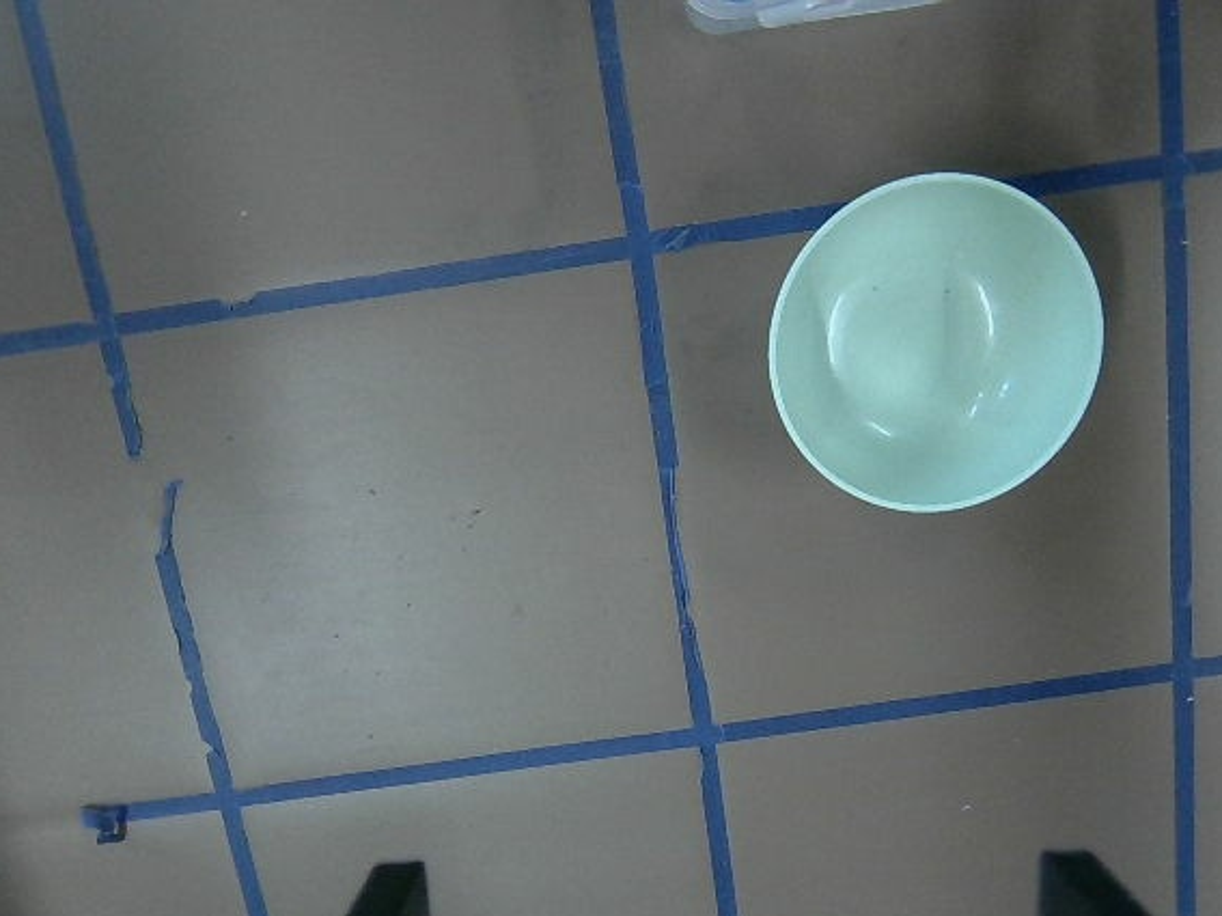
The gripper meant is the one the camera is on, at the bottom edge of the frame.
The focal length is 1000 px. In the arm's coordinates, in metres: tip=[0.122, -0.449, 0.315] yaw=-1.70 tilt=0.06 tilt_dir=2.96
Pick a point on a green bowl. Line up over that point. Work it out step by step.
Green bowl: at (938, 328)
Where the gripper would land: (681, 525)
Error right in the picture ~ 0.119 m
Error up in the picture ~ 0.089 m
Picture right, in the arm's axes = (cos(yaw), sin(yaw)) = (cos(-1.70), sin(-1.70)) = (-0.129, -0.992)
Picture up, in the arm's axes = (-sin(yaw), cos(yaw)) = (0.992, -0.129)
Move = error right * picture right + error up * picture up = 0.119 * (-0.129, -0.992) + 0.089 * (0.992, -0.129) = (0.073, -0.130) m
Target = tip + move = (0.122, -0.449) + (0.073, -0.130) = (0.195, -0.579) m
Distance to move = sqrt(0.073**2 + (-0.130)**2) = 0.149 m
Already lined up (within 0.02 m)? 0.149 >= 0.02, so no
